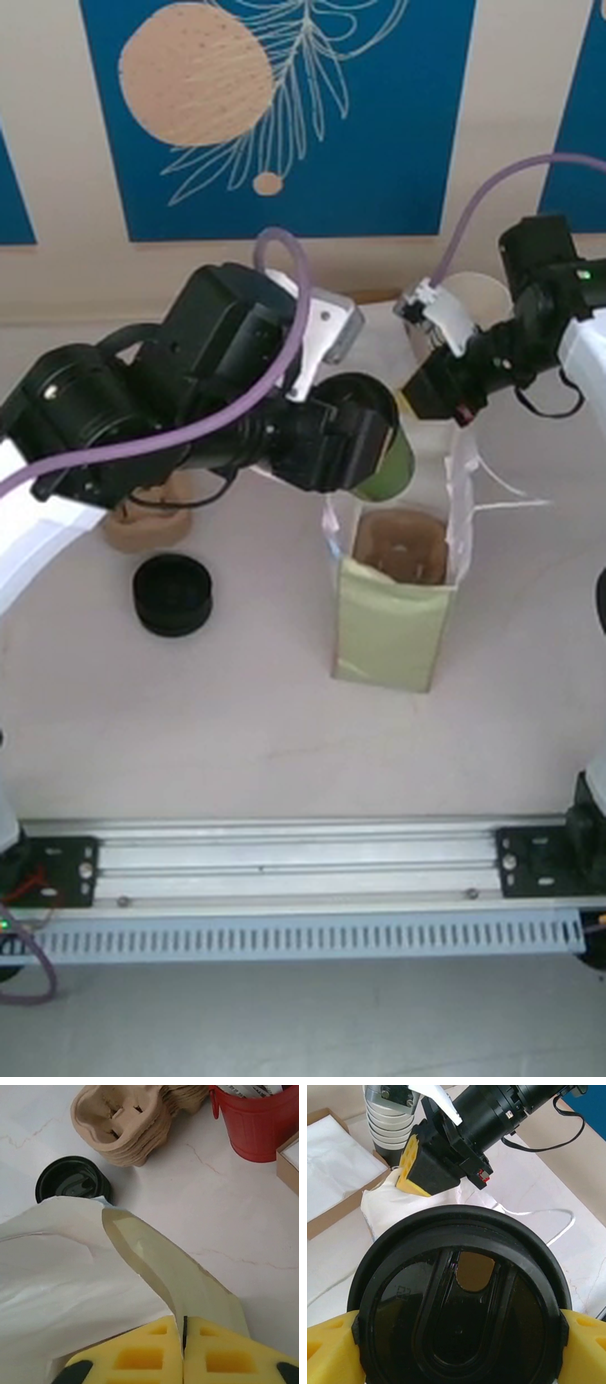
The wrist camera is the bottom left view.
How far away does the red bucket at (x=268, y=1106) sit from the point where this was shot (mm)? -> 245 mm
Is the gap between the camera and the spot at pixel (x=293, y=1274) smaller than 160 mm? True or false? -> False
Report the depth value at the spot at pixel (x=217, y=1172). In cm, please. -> 36.2 cm
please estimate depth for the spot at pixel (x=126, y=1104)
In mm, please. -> 382 mm
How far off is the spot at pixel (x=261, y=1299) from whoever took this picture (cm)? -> 30.0 cm
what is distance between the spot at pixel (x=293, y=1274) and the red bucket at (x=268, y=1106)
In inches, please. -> 6.9 in
